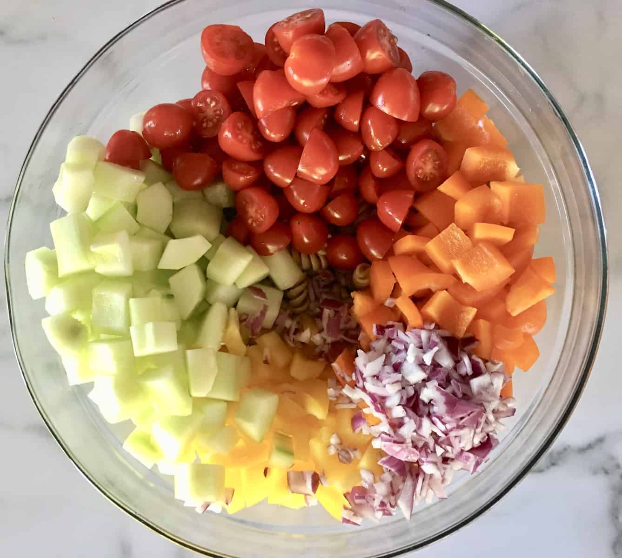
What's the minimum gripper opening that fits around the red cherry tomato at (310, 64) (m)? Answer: 0.019 m.
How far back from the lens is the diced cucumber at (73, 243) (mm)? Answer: 337 mm.
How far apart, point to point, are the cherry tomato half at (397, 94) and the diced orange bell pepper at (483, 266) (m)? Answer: 0.082 m.
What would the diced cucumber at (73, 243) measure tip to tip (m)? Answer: 0.025 m.
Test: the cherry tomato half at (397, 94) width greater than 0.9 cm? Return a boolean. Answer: True
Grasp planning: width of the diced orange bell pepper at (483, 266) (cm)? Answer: 2.0 cm.
